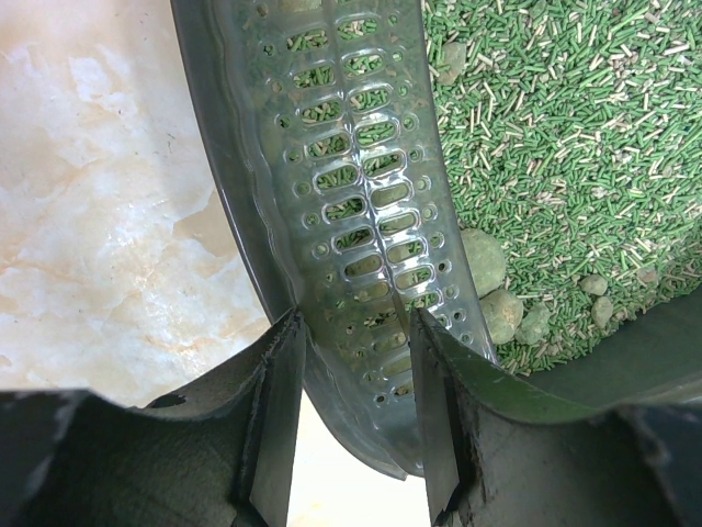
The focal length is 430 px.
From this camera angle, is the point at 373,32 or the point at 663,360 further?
the point at 663,360

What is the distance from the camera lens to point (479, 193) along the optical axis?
206mm

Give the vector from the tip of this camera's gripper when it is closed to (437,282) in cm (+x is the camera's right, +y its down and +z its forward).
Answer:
(2.7, -1.3, 0.0)

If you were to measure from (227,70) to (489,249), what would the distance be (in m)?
0.144

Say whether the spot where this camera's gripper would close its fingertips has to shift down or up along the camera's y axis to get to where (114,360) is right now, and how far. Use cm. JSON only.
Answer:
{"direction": "down", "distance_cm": 2.8}

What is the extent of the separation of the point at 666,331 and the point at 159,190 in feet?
0.865

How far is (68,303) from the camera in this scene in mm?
198

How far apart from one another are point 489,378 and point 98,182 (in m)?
0.182

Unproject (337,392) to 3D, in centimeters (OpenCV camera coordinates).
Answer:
(-0.7, 4.6, 15.2)

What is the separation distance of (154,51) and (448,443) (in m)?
0.186

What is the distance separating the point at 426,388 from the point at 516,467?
0.205ft

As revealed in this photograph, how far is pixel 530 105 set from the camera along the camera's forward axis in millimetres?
188

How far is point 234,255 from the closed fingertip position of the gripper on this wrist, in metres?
0.085

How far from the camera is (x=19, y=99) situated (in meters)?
0.174

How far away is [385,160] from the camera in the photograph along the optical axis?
136 millimetres

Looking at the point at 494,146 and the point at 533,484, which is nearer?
the point at 533,484

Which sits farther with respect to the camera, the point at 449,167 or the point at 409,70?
the point at 449,167

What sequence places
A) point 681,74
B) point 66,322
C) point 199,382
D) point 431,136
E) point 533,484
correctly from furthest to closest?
point 66,322 > point 681,74 > point 431,136 > point 199,382 > point 533,484

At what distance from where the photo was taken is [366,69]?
0.419 feet

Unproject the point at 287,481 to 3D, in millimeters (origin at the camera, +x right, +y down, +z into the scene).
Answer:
(-18, 58, 114)

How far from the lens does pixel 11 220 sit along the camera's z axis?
0.185 m

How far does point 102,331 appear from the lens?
20.4cm

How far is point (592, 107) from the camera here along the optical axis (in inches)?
7.13

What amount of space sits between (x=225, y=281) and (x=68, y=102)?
10.0 cm

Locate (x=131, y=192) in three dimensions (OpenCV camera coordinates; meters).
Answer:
(-0.101, -0.032, 0.190)

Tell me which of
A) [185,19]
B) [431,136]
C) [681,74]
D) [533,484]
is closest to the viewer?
[533,484]

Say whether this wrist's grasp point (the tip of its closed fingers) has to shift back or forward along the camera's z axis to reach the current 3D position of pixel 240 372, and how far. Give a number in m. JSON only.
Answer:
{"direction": "back", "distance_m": 0.059}
